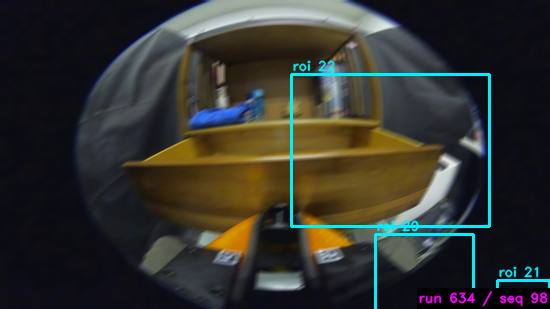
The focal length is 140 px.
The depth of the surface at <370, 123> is 0.305 m.
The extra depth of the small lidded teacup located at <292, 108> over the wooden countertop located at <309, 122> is 0.249 m.
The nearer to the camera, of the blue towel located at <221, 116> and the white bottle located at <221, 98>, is the blue towel.
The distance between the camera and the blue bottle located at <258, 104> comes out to 0.553 m.
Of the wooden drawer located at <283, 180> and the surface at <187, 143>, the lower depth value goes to the wooden drawer located at <283, 180>.
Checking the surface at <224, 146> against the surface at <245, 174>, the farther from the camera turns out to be the surface at <224, 146>.
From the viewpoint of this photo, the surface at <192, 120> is 0.358 m away.
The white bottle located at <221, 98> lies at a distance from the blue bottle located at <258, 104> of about 0.170 m.
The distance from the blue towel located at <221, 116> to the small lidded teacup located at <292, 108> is 0.338 m.
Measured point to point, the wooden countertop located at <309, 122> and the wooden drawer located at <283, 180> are 0.237 m apart.
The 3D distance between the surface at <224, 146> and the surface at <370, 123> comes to 0.451 m.
